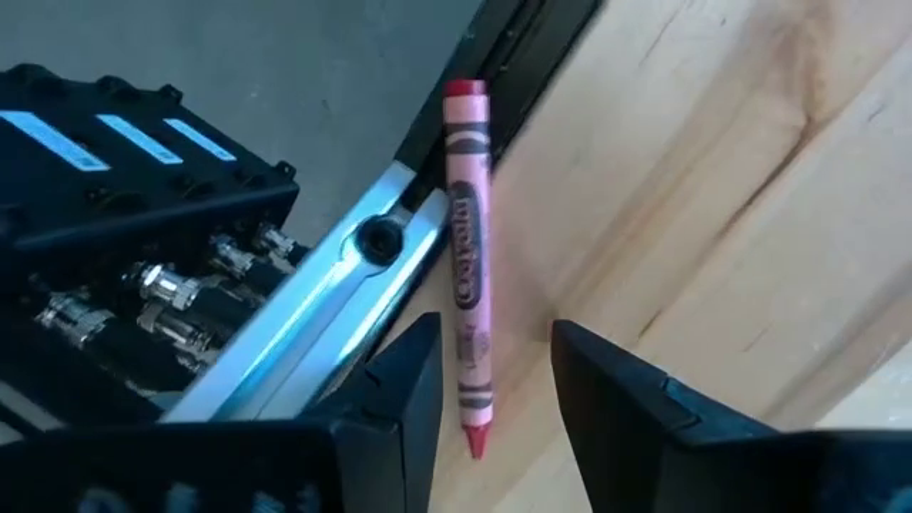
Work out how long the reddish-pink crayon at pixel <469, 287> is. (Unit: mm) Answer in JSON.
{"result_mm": 87}

